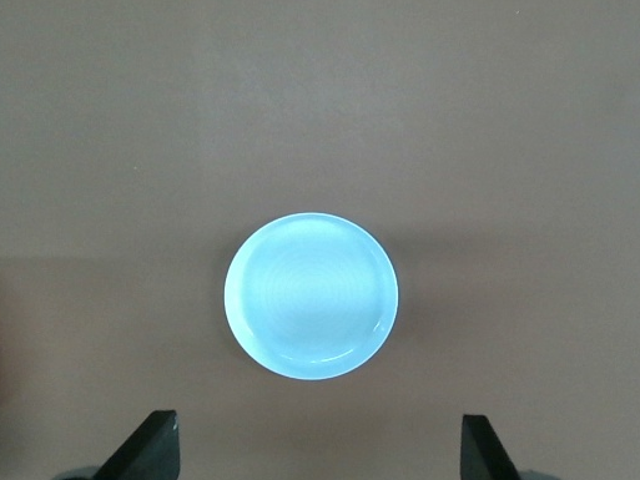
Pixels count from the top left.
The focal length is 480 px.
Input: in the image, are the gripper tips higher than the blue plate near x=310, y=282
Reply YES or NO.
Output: NO
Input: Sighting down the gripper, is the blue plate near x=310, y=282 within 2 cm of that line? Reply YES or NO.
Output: NO
